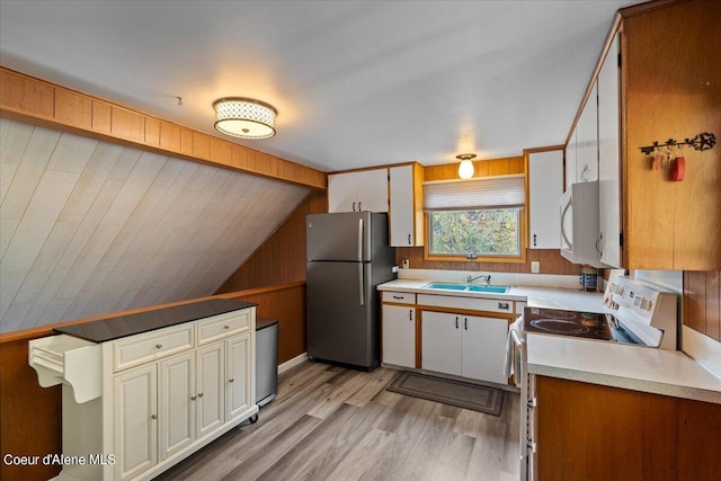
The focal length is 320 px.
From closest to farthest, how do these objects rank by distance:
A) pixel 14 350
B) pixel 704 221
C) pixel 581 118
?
pixel 704 221
pixel 14 350
pixel 581 118

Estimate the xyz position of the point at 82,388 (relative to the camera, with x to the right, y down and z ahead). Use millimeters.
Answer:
(-1343, 713, 1563)

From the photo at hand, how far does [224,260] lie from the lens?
14.3 feet

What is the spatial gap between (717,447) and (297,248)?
13.1 ft

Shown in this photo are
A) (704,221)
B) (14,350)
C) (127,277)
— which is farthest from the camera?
(127,277)

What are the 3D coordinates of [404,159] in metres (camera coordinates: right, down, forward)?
(0.48, -0.87, 3.48)

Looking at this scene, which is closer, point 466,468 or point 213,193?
point 466,468

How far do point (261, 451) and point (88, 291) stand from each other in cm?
232

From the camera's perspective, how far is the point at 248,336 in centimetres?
243

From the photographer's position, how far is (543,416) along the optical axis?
134 centimetres

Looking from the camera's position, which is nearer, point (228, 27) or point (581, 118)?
point (228, 27)

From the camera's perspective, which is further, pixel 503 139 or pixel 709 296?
pixel 503 139

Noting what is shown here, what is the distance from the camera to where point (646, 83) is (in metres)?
1.20

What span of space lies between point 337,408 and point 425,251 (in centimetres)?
198

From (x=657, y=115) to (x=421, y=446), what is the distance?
87.2 inches

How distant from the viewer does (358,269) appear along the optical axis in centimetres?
336

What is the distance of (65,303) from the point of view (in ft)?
9.86

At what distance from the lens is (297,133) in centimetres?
257

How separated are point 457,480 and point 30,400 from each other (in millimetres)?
2406

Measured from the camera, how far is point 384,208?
3740 millimetres

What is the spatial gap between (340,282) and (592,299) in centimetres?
227

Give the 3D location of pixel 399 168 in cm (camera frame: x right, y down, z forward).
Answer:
(44, -81, 365)

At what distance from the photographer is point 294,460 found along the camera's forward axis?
2.06 m
